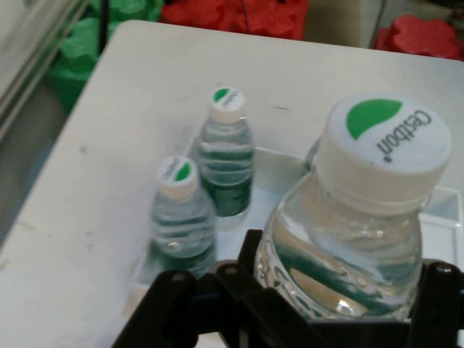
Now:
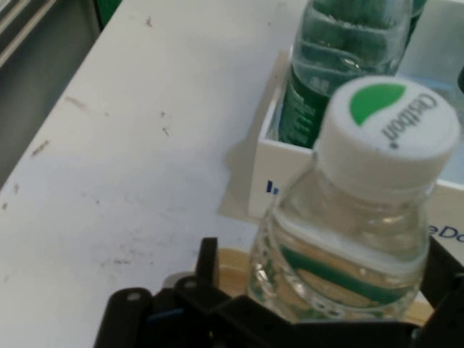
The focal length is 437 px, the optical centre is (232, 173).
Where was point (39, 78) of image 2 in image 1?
[11, 161]
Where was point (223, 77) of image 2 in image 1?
[137, 197]
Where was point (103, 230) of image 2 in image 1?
[41, 331]
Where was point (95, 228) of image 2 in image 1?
[36, 330]
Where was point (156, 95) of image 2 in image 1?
[86, 215]
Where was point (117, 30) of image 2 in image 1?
[60, 157]
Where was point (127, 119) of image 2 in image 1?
[63, 238]
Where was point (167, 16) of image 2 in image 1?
[99, 141]
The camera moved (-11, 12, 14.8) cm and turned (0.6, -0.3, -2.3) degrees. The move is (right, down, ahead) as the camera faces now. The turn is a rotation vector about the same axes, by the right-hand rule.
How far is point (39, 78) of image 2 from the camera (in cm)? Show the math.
Same point in image 1: (11, 161)
Lens distortion: small
With the camera's turn undone = (11, 161) rotated by (-0.6, 0.3, 2.3) degrees = (15, 157)
Shift in y = 157 − 78 = 79 px
Pixels from centre = 157 − 173 = -16 px
Depth = (focal length × move down − pixels from centre × move ahead) ÷ shift = (437 × 12 − (-16) × 14.8) ÷ 79 = (5244 − (-236.8)) ÷ 79 = 5480.8 ÷ 79 = 69.4 cm
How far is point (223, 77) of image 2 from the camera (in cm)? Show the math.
Same point in image 1: (137, 197)
Lens distortion: small
With the camera's turn undone = (137, 197) rotated by (-0.6, 0.3, 2.3) degrees = (138, 198)
Shift in y = 198 − 77 = 121 px
Pixels from centre = 198 − 173 = 25 px
Depth = (focal length × move down − pixels from centre × move ahead) ÷ shift = (437 × 12 − 25 × 14.8) ÷ 121 = (5244 − 370) ÷ 121 = 4874 ÷ 121 = 40.3 cm
